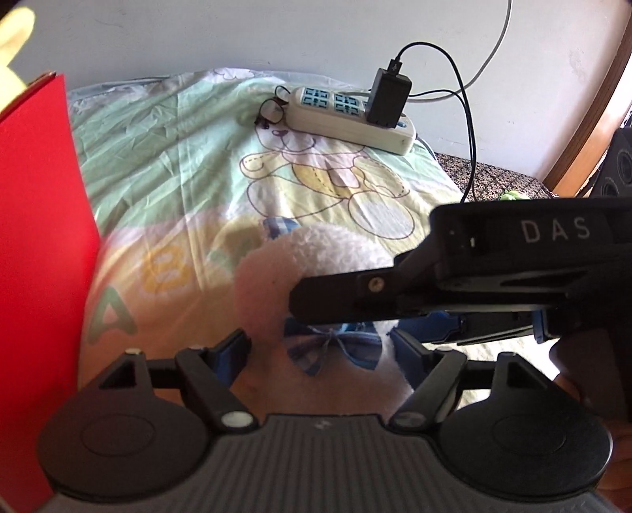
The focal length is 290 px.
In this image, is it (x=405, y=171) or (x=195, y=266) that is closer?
(x=195, y=266)

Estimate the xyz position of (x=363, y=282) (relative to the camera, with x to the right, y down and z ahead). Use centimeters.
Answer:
(1.3, 0.7, 10.5)

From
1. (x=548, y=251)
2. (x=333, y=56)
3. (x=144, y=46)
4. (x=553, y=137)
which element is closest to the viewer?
(x=548, y=251)

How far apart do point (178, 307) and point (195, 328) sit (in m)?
0.018

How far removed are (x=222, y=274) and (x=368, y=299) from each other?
4.64 inches

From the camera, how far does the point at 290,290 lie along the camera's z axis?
0.394 feet

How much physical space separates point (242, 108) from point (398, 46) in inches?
14.78

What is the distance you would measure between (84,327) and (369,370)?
17.0 cm

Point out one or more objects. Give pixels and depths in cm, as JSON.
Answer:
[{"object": "power strip", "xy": [351, 115], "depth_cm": 33.3}]

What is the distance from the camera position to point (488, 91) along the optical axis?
603mm

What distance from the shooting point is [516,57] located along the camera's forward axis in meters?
0.514

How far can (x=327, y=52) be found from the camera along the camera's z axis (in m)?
0.458

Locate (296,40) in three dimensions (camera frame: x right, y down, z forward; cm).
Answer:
(-5.4, -40.8, 42.3)

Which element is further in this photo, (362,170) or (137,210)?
(362,170)

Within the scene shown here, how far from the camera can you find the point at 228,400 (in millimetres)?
68

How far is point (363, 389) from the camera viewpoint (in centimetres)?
11.7

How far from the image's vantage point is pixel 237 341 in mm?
124

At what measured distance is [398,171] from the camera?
33.4 cm
